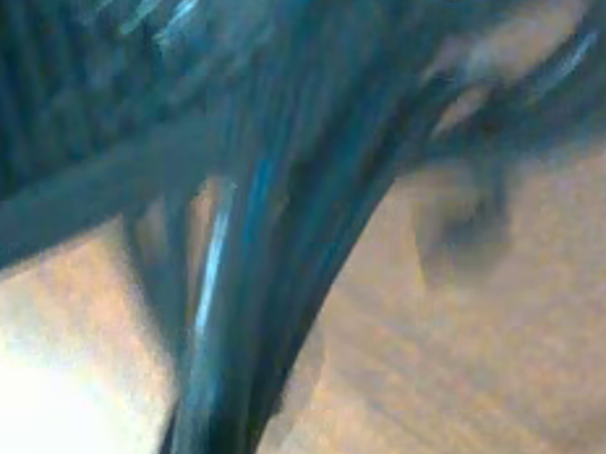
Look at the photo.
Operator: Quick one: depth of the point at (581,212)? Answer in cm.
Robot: 45.7 centimetres from the camera.
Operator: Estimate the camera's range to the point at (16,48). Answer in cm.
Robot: The point at (16,48) sits about 10.7 centimetres away.
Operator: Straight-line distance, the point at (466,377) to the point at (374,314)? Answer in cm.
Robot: ~6.1 centimetres
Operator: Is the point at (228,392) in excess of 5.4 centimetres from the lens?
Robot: yes
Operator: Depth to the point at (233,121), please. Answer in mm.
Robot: Somewhere near 110 millimetres.
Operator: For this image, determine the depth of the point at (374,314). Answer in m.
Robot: Estimated at 0.462 metres.
